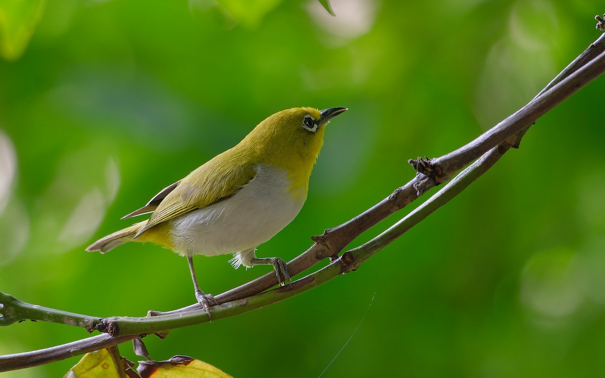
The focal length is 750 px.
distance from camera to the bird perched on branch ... 246 millimeters.
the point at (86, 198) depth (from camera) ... 329 millimeters.
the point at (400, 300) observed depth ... 284 millimeters.
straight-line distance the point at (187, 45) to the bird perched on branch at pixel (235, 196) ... 111 millimeters.
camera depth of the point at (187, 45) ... 330 millimeters.
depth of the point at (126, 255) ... 311 millimeters.
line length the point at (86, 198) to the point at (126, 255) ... 37 millimeters.
